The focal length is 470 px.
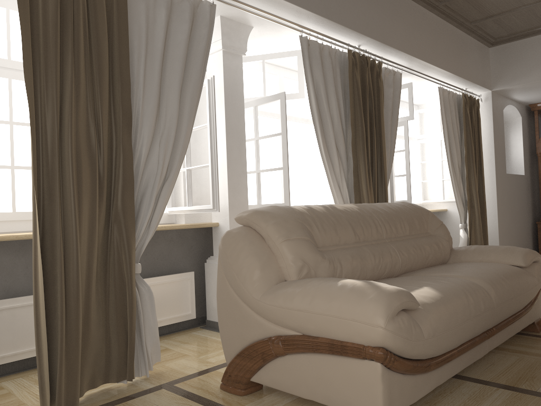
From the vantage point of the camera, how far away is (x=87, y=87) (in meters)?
2.30

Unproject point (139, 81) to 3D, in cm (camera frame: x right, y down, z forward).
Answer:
(-72, -67, 257)

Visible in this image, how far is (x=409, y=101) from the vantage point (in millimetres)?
5176

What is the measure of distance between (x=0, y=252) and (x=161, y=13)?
5.43 feet

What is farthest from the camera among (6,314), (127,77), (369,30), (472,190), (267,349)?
(472,190)

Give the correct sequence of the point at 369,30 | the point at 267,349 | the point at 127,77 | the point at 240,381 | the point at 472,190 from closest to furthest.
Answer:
the point at 267,349 < the point at 240,381 < the point at 127,77 < the point at 369,30 < the point at 472,190

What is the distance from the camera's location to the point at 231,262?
229 centimetres

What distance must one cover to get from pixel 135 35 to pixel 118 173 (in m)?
0.78

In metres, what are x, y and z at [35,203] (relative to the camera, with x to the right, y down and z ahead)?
(-1.07, 0.00, 2.12)

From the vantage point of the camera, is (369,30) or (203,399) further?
(369,30)

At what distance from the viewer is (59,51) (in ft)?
7.15

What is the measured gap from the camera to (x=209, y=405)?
2132mm

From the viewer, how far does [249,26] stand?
3.61 metres

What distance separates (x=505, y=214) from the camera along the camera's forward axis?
20.4 feet

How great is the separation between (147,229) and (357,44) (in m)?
2.59

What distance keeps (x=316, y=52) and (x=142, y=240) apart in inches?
81.9

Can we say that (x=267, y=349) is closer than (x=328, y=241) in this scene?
Yes

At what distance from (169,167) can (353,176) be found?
185 centimetres

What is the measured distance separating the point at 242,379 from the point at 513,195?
559 cm

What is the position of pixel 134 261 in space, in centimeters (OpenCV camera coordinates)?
(-70, 30, 242)

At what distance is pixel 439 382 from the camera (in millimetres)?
2031

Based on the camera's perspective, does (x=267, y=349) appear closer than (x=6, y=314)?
Yes

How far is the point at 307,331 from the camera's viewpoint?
76.2 inches
